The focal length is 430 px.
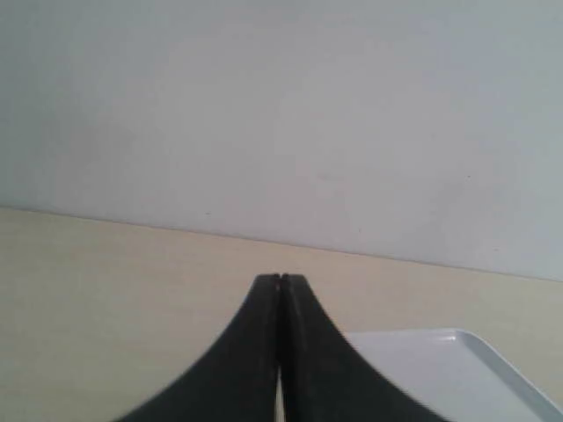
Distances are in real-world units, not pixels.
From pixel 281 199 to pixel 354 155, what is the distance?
5.18 inches

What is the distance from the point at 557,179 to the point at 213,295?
1.851ft

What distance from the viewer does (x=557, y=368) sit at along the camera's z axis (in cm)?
51.4

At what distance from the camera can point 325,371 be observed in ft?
0.228

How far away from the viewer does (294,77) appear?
1.985 feet

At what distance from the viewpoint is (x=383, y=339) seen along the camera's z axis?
50.2 centimetres

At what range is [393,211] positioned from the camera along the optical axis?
700 mm

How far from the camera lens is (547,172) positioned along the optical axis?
0.686 m

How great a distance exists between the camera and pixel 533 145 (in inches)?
26.21

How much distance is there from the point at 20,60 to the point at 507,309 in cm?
76.4

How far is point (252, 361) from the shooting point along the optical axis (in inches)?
2.80

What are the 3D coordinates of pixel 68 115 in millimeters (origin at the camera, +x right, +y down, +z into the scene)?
(-298, -107, 615)

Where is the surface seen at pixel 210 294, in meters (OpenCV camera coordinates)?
(-0.084, 0.126, 0.528)

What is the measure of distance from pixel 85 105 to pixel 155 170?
0.129 m

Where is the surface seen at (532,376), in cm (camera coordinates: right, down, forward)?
(28.4, 20.8, 49.2)

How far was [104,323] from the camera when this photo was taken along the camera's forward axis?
0.446 metres

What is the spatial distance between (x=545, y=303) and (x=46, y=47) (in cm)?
81.6

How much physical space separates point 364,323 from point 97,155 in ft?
1.451
